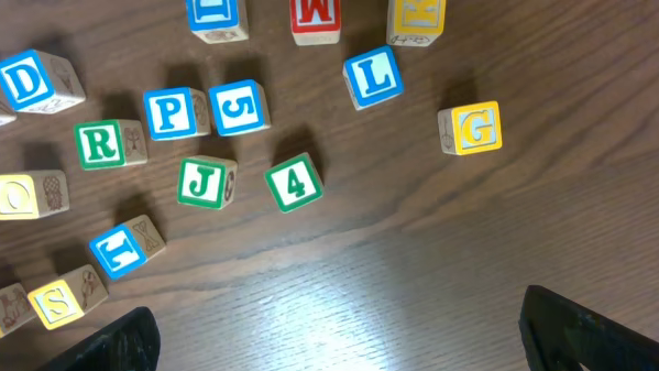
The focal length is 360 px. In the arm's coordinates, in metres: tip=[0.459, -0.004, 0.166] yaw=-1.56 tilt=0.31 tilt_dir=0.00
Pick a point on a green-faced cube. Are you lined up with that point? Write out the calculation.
Green-faced cube: at (109, 138)
Going straight down, the gripper lands at: (328, 217)
Offset right in the picture: about -0.140 m
Offset up in the picture: about 0.057 m
Picture right, in the arm's axes = (cos(yaw), sin(yaw)) = (cos(-1.56), sin(-1.56)) = (0.011, -1.000)
Picture up, in the arm's axes = (-sin(yaw), cos(yaw)) = (1.000, 0.011)
Move = offset right * picture right + offset up * picture up = -0.140 * (0.011, -1.000) + 0.057 * (1.000, 0.011) = (0.055, 0.141) m
Goal = tip + move = (0.459, -0.004) + (0.055, 0.141) = (0.514, 0.137) m
Distance to move = sqrt(0.055^2 + 0.141^2) = 0.151 m
Lined up (within 0.02 m)? 0.151 >= 0.02, so no
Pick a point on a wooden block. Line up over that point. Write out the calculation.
Wooden block: at (29, 196)
Going straight down, the gripper lands at: (328, 217)
Offset right in the picture: about -0.198 m
Offset up in the picture: about 0.019 m
Picture right, in the arm's axes = (cos(yaw), sin(yaw)) = (cos(-1.56), sin(-1.56)) = (0.011, -1.000)
Picture up, in the arm's axes = (-sin(yaw), cos(yaw)) = (1.000, 0.011)
Move = offset right * picture right + offset up * picture up = -0.198 * (0.011, -1.000) + 0.019 * (1.000, 0.011) = (0.017, 0.198) m
Goal = tip + move = (0.459, -0.004) + (0.017, 0.198) = (0.476, 0.194) m
Distance to move = sqrt(0.017^2 + 0.198^2) = 0.199 m
Lined up already (within 0.02 m)? 0.199 >= 0.02, so no
